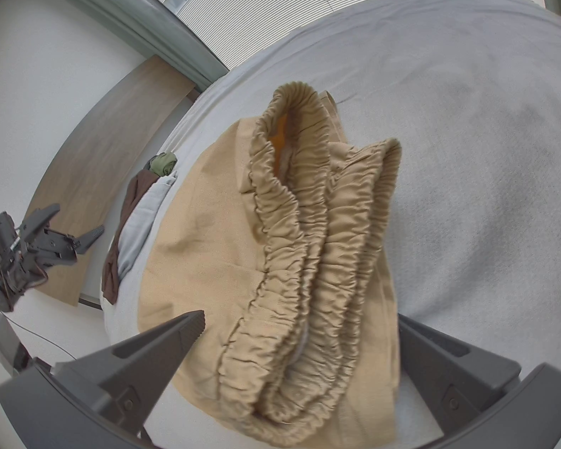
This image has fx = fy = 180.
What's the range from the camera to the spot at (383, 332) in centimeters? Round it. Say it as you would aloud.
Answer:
Seven centimetres.
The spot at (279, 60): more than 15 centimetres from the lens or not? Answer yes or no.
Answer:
Yes.
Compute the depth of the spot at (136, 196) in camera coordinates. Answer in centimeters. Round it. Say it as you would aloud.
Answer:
Forty-seven centimetres.
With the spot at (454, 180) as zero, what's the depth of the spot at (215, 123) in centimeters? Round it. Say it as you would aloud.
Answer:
Thirty-two centimetres.
